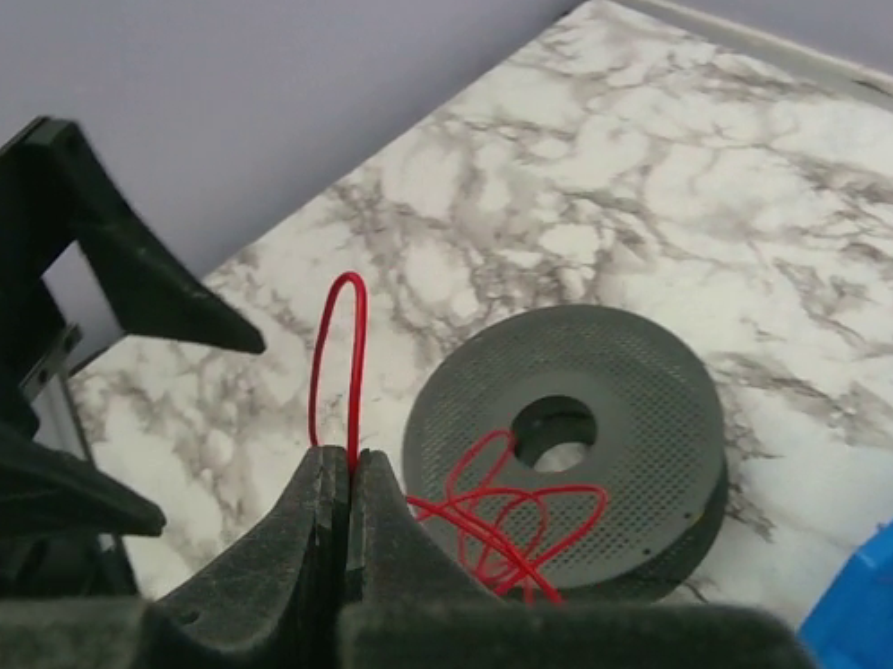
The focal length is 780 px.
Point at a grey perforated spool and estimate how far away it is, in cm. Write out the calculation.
Location: (576, 375)
Edge pixels: (450, 355), (717, 526)
Span in the image = sqrt((717 - 450)^2 + (526 - 355)^2) = 317 px
Physical span: about 20.2 cm
Distance from the camera = focal length * physical span / span in the image = 780 * 20.2 / 317 = 49.7 cm
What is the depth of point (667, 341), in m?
0.488
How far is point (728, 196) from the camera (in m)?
0.622
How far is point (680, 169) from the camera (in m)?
0.657
